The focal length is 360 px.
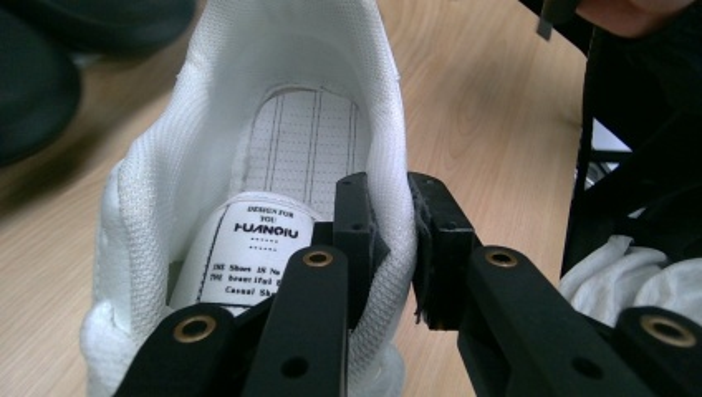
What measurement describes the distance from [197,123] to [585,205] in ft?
1.293

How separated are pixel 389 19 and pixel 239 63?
243 millimetres

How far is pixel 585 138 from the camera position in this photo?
0.410m

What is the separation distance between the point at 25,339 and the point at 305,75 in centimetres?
17.2

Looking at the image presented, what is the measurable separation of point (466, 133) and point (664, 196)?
23.5 centimetres

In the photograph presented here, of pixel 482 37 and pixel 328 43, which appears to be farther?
pixel 482 37

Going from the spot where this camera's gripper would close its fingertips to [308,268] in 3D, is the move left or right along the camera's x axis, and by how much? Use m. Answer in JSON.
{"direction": "left", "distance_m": 0.018}

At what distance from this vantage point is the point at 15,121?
158 mm

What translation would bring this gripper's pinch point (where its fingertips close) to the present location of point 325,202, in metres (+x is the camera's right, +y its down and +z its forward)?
(-0.022, 0.000, 0.060)

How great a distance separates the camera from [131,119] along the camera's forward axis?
0.700ft

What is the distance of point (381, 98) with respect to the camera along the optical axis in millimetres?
110

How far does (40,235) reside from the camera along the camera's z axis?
17.4 cm

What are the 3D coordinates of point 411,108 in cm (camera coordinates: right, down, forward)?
(5.2, -7.7, 30.7)

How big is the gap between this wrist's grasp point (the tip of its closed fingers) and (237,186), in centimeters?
8.4

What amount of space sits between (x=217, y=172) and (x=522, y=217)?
0.254 metres

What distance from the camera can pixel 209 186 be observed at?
152mm

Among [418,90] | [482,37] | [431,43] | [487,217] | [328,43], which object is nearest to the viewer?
[328,43]

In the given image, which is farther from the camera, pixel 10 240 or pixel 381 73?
pixel 10 240

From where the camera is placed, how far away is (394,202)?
9.2 centimetres

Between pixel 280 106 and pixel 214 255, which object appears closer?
pixel 214 255

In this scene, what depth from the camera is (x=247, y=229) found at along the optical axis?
11.3cm

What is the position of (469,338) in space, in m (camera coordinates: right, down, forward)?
(0.025, 0.030, 0.076)

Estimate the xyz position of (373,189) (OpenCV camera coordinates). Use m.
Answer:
(0.006, -0.003, 0.098)

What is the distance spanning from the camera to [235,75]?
0.155 meters

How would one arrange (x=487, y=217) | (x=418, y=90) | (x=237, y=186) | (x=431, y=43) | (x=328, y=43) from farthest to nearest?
(x=431, y=43), (x=418, y=90), (x=487, y=217), (x=237, y=186), (x=328, y=43)

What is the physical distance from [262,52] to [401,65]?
0.197m

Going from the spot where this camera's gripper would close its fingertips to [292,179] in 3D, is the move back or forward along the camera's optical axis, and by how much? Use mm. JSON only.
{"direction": "forward", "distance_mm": 60}
